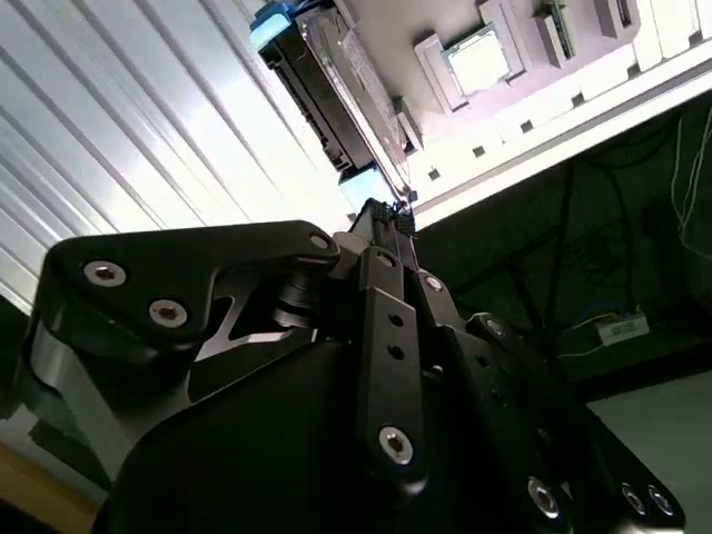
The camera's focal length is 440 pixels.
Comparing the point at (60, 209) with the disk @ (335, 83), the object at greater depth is the point at (60, 209).
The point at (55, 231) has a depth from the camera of 16 inches.
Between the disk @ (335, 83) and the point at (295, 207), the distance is 8 inches.
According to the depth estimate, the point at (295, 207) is 15 inches from the camera.
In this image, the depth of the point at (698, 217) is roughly 49 inches.
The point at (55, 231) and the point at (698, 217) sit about 59 inches from each other.
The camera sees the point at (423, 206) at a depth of 15 inches.
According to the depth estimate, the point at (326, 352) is 3 inches from the camera.
